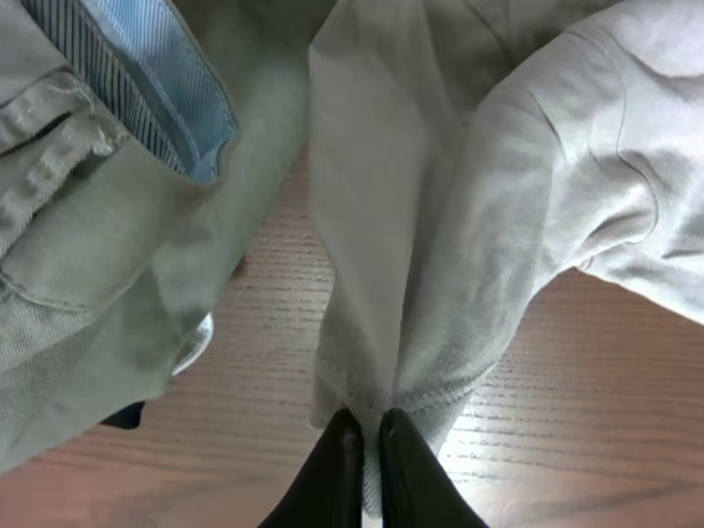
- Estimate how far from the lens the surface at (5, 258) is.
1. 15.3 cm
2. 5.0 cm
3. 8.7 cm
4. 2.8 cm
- 3
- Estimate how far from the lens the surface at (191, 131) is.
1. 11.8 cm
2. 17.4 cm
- 1
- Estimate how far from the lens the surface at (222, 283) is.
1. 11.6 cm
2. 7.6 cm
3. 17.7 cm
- 3
